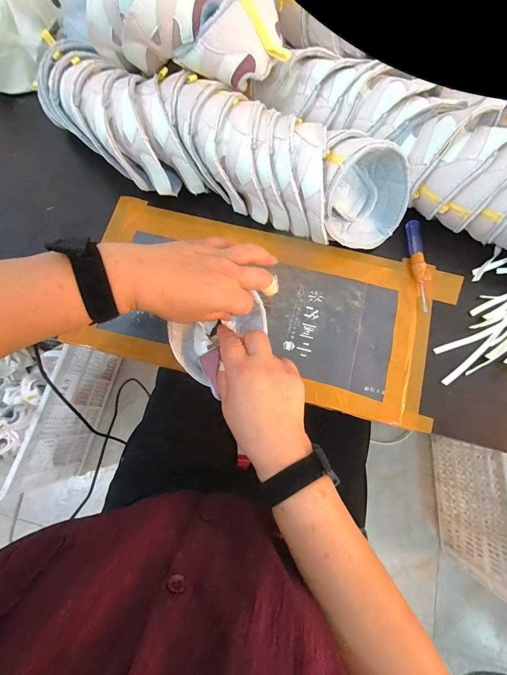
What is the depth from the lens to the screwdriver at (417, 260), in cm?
35.7
